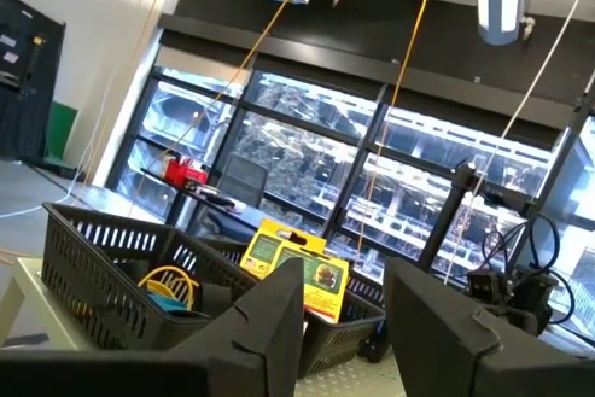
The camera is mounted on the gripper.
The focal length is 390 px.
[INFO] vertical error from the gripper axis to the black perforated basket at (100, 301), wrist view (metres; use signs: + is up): -0.068
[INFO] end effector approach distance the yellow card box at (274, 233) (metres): 0.266
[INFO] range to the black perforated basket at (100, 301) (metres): 0.217
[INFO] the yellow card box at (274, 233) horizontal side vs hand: left
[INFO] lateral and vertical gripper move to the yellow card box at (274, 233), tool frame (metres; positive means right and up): [-0.043, -0.104]
